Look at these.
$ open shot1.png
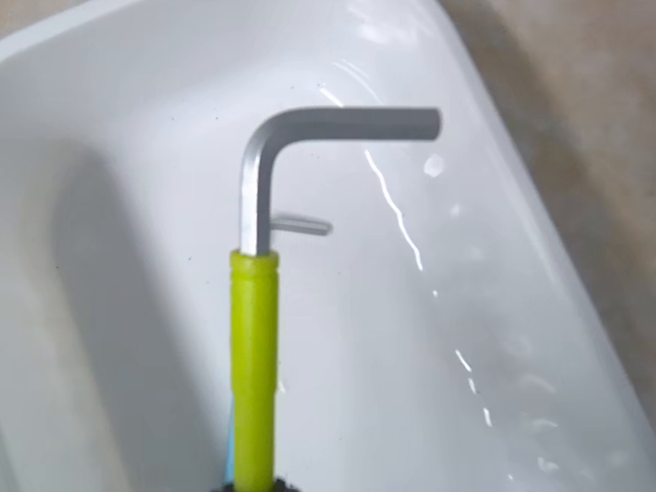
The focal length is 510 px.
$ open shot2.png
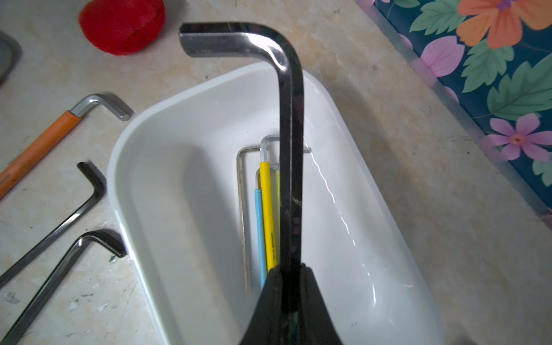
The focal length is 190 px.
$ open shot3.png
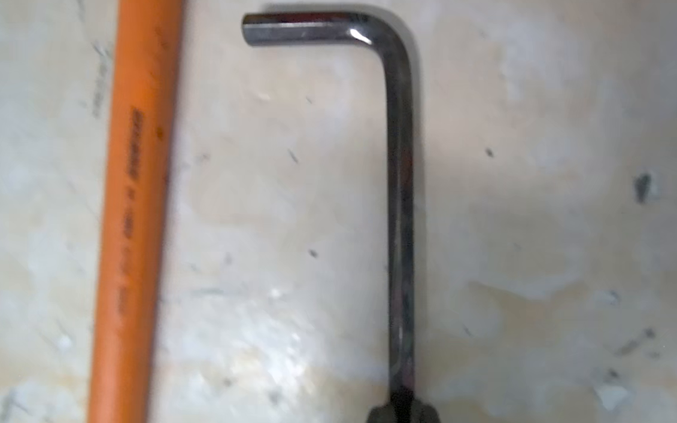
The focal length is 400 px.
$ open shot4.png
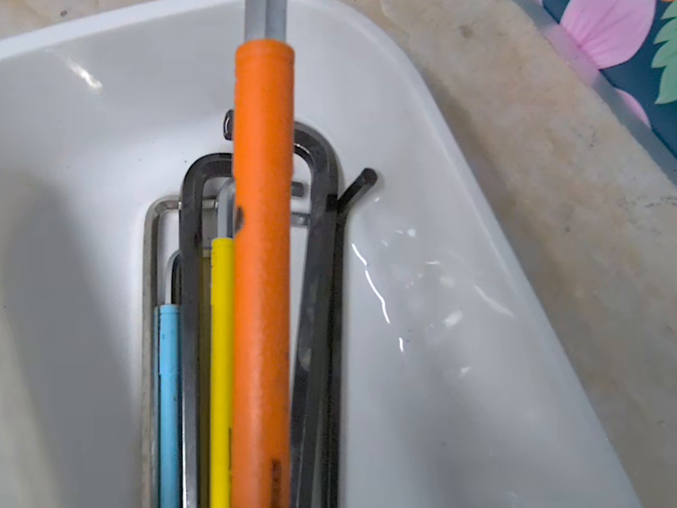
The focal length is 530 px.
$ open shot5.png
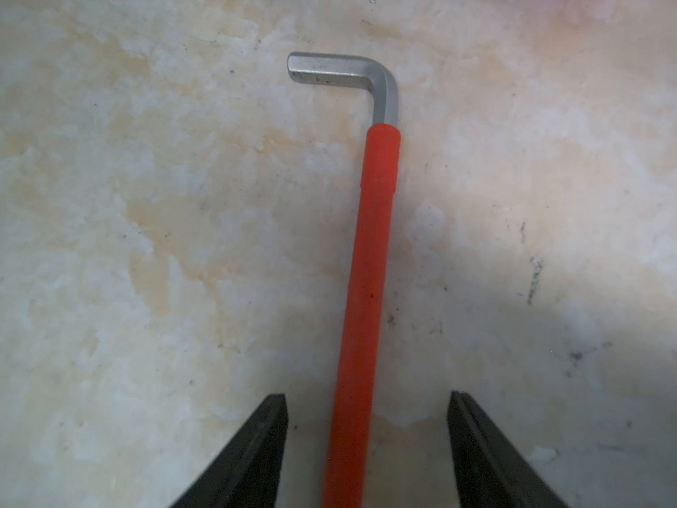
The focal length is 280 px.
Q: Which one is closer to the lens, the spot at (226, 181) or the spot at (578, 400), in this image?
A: Looks like the spot at (578, 400).
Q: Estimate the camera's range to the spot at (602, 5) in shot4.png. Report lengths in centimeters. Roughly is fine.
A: I'd say 30 cm.
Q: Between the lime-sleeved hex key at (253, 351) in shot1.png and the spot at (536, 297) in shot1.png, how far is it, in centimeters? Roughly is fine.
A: Roughly 11 cm.
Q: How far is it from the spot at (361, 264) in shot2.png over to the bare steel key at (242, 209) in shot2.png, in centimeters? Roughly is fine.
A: About 12 cm apart.
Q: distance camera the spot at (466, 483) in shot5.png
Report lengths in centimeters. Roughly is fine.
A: 8 cm, roughly.
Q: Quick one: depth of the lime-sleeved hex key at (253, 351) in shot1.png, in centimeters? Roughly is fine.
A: Estimated at 7 cm.
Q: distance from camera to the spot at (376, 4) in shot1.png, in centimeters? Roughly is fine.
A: Looks like 16 cm.
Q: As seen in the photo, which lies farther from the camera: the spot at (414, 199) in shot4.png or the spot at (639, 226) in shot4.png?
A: That's the spot at (639, 226) in shot4.png.
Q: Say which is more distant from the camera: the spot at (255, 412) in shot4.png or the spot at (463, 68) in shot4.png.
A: Looks like the spot at (463, 68) in shot4.png.
